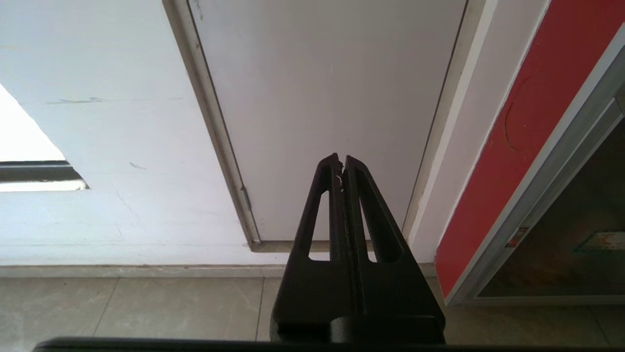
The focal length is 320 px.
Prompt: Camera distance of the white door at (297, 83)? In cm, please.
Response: around 69.4 cm

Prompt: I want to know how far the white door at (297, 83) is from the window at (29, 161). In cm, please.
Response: around 85.8 cm

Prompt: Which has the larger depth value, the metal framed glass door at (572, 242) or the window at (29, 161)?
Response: the window

